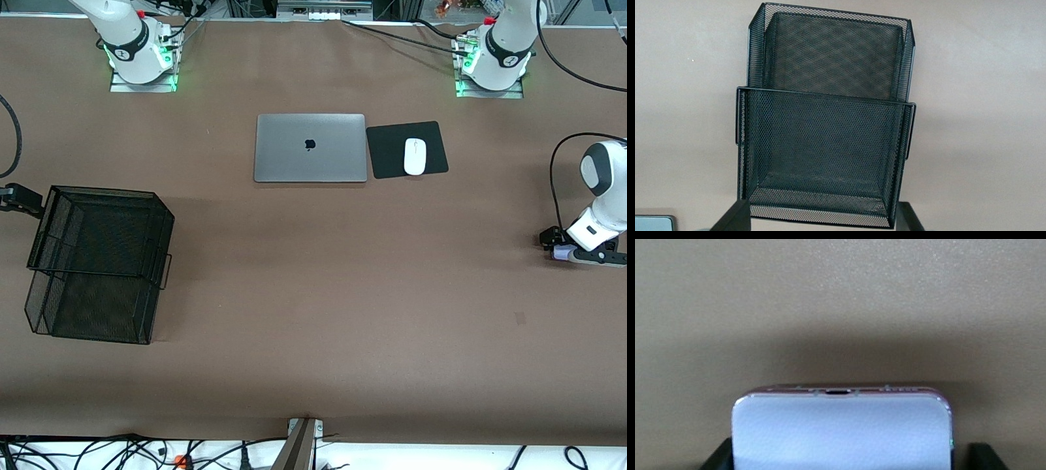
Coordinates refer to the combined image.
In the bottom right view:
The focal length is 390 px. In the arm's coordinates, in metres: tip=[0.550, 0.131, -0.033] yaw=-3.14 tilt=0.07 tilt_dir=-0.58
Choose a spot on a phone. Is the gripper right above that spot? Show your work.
Phone: pixel (841, 457)
Spot straight below the gripper: (859, 447)
Error right in the image ≈ -0.001 m
Error up in the image ≈ 0.014 m (measured in the arm's xy plane; from this camera angle, the point appears below the landing spot)
Image right, in the arm's axes = (cos(yaw), sin(yaw)) = (cos(-3.14), sin(-3.14)) = (-1.000, -0.002)
Image up, in the arm's axes = (-sin(yaw), cos(yaw)) = (0.002, -1.000)
Move = error right × image right + error up × image up = -0.001 × (-1.000, -0.002) + 0.014 × (0.002, -1.000) = (0.001, -0.014) m
Goal = tip + move = (0.550, 0.131) + (0.001, -0.014) = (0.551, 0.117) m
Length of the move = √(0.001² + (-0.014)²) = 0.014 m
Lined up (within 0.02 m)? 0.014 < 0.02, so yes
